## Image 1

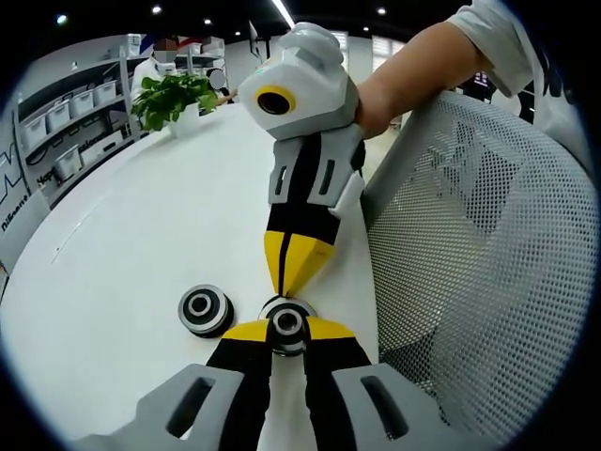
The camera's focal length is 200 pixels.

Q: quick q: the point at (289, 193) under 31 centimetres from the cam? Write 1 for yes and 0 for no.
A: 1
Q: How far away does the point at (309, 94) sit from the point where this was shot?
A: 10 centimetres.
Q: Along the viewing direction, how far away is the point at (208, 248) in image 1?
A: 20 centimetres.
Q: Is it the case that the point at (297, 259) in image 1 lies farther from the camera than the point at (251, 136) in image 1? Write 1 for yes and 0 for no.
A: 0
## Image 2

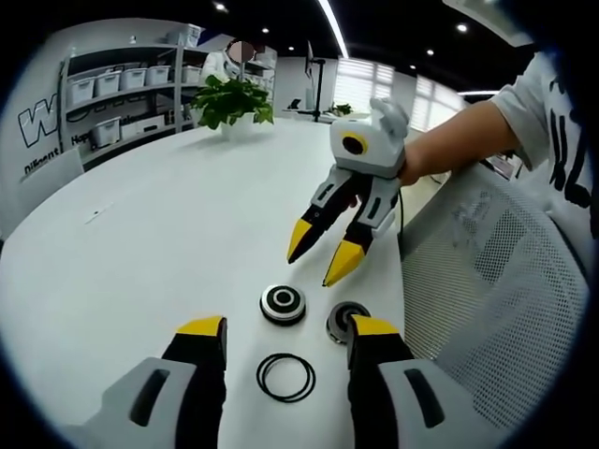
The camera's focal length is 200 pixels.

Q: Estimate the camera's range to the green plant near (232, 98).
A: 62 centimetres.
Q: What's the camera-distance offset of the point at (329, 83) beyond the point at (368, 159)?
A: 392 centimetres.
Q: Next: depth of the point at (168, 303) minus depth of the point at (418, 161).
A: -5 centimetres.
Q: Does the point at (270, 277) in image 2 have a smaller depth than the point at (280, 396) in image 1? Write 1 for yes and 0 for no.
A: 0
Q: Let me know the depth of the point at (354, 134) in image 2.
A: 17 centimetres.
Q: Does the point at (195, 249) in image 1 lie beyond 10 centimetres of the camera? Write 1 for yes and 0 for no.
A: 1
